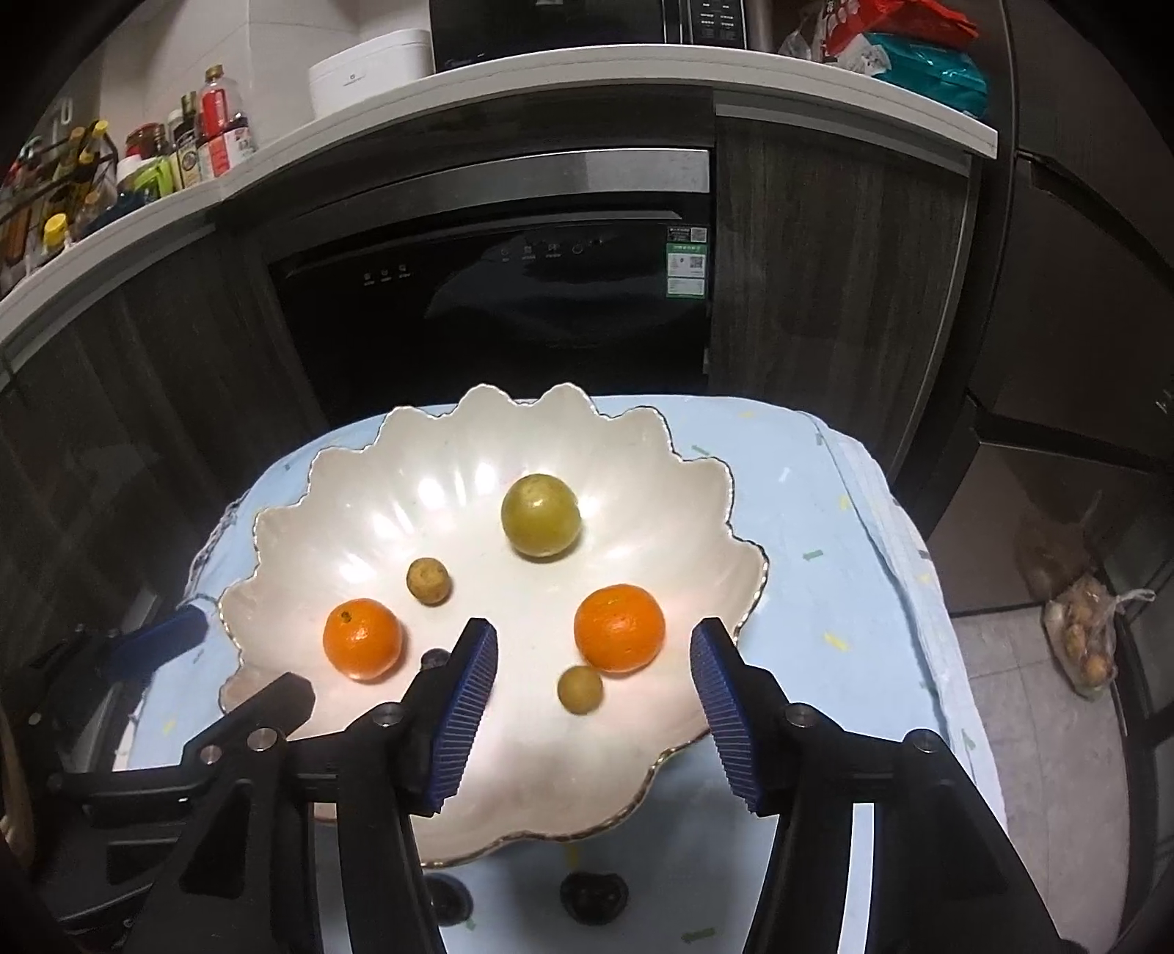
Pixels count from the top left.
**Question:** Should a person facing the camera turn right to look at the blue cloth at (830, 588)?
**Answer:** no

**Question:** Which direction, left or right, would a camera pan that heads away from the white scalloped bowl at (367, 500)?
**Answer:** right

